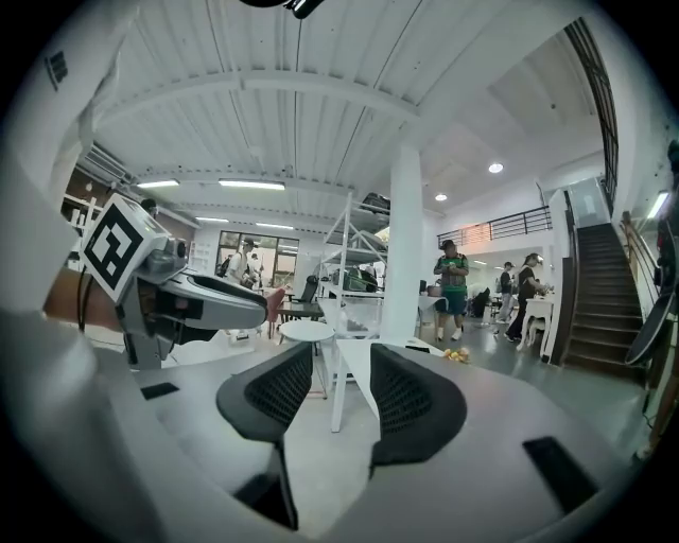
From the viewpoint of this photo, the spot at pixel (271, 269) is 5.66 meters away.
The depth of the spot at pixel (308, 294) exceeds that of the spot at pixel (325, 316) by 1.12 meters.
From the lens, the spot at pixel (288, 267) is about 5.72 meters away.
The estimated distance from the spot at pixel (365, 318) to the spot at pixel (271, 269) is 4.93 meters.
